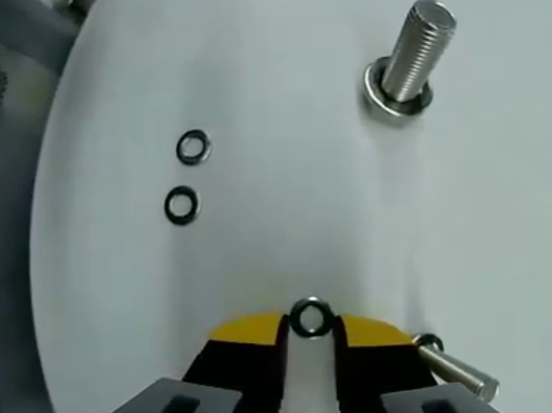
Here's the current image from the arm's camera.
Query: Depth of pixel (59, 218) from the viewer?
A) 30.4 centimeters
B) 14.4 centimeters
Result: B
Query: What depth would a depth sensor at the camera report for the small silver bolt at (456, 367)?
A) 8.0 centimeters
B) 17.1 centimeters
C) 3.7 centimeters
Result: A
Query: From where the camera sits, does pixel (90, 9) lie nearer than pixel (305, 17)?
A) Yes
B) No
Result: B
